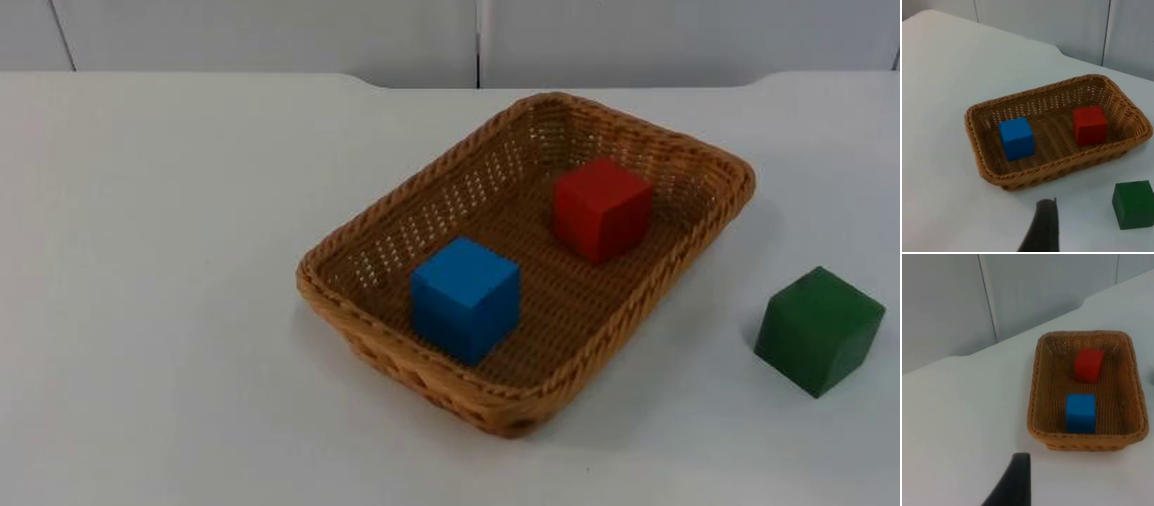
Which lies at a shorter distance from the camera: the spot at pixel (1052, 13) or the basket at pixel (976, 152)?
The closer one is the basket at pixel (976, 152).

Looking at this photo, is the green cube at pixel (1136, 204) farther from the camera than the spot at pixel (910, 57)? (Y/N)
N

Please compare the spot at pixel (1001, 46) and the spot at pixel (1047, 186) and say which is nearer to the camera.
The spot at pixel (1047, 186), I think.

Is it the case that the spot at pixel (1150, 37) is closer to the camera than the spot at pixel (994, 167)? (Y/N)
N

